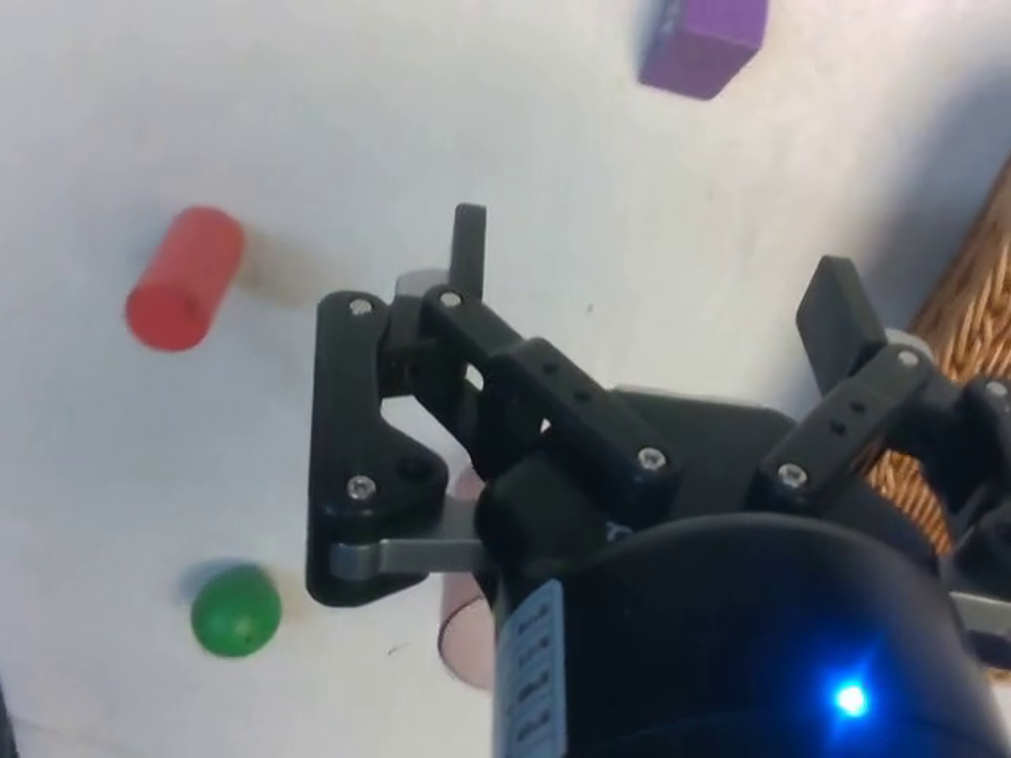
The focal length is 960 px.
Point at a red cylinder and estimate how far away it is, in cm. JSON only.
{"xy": [177, 296], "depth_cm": 33.3}
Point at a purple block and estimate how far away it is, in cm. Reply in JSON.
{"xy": [706, 38], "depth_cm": 31.4}
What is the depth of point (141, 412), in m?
0.44
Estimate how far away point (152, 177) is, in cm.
37.3
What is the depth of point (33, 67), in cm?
34.7
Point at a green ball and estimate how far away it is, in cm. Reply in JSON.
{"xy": [237, 608], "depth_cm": 48.1}
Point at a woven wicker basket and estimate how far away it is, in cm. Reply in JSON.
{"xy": [964, 322], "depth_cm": 34.3}
